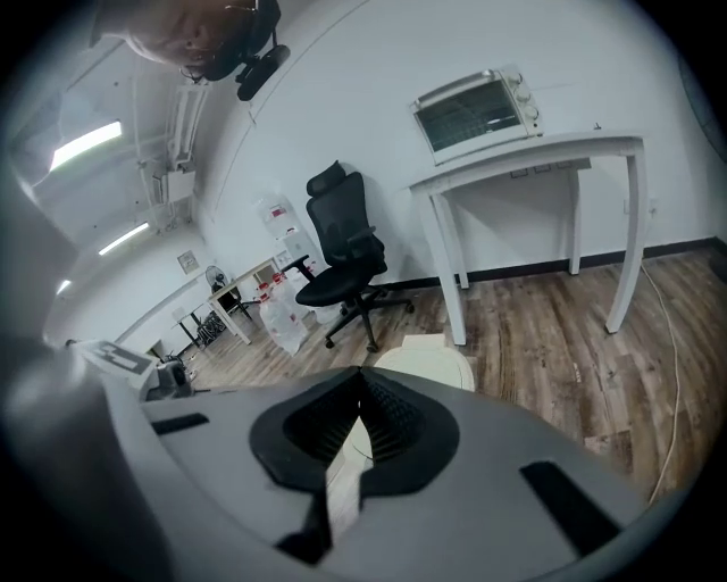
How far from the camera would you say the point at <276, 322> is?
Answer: 126.4 centimetres
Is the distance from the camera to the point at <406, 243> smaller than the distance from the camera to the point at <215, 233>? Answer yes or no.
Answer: yes
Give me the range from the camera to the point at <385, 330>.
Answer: 108.5 centimetres
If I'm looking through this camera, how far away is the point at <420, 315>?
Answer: 105.6 centimetres
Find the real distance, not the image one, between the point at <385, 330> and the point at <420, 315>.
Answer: 24.7 centimetres
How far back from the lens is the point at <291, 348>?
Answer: 131.1 centimetres
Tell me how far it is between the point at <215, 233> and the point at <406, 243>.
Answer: 416.1 centimetres
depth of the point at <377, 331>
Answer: 110.5 centimetres
